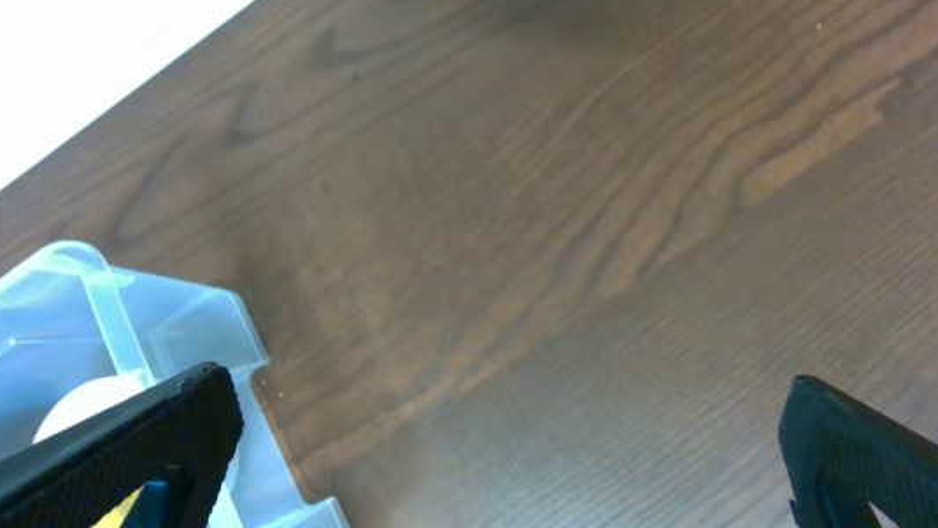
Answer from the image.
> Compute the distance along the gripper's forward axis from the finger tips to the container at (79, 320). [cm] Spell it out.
twenty-two centimetres
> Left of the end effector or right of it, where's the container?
left
